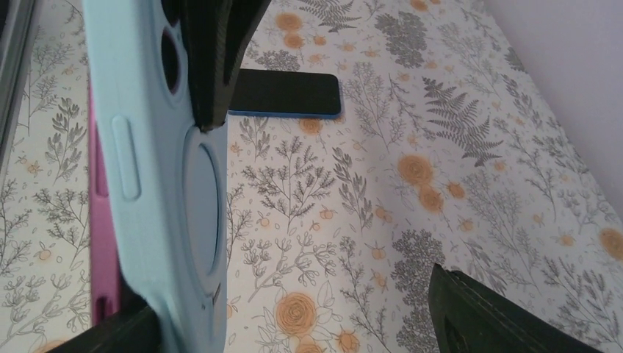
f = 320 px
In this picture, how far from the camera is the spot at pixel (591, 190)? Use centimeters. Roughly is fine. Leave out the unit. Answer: 42
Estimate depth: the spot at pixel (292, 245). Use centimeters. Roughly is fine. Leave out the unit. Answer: 33
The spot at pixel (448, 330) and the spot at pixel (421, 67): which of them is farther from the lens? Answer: spot at pixel (421, 67)
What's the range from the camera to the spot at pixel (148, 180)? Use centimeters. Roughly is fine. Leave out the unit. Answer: 7
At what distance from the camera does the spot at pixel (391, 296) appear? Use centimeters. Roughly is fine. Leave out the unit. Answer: 32
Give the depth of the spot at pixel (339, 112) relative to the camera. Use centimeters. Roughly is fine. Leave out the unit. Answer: 40
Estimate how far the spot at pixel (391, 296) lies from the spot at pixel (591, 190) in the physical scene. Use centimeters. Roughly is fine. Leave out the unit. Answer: 33
